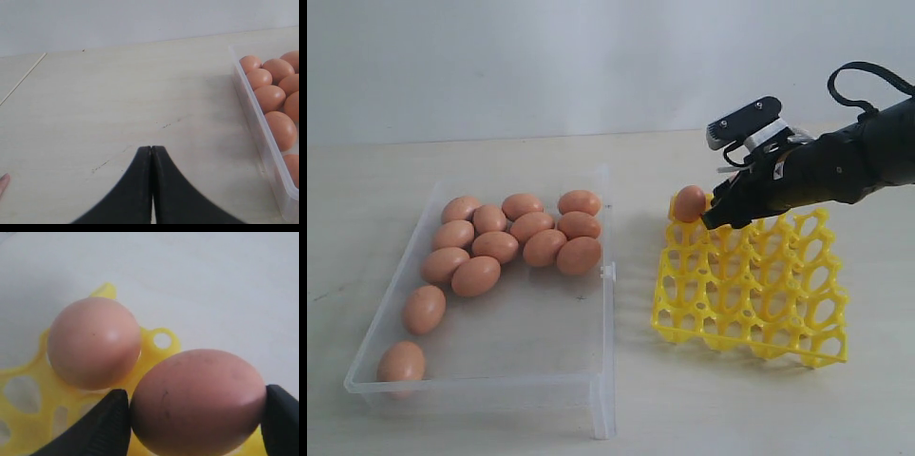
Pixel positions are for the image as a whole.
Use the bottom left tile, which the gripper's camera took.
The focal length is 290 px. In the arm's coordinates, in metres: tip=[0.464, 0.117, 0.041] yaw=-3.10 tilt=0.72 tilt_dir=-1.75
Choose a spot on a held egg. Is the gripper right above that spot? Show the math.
Held egg: at (198, 401)
Spot straight below the gripper: (194, 410)
Error right in the picture ~ -0.004 m
Error up in the picture ~ 0.001 m
Picture right, in the arm's axes = (cos(yaw), sin(yaw)) = (cos(-3.10), sin(-3.10)) = (-0.999, -0.042)
Picture up, in the arm's axes = (-sin(yaw), cos(yaw)) = (0.042, -0.999)
Move = error right * picture right + error up * picture up = -0.004 * (-0.999, -0.042) + 0.001 * (0.042, -0.999) = (0.004, -0.001) m
New position = tip + move = (0.464, 0.117) + (0.004, -0.001) = (0.468, 0.116) m
Length of the move = sqrt(0.004**2 + (-0.001)**2) = 0.004 m
Lined up (within 0.02 m)? 0.004 < 0.02, so yes
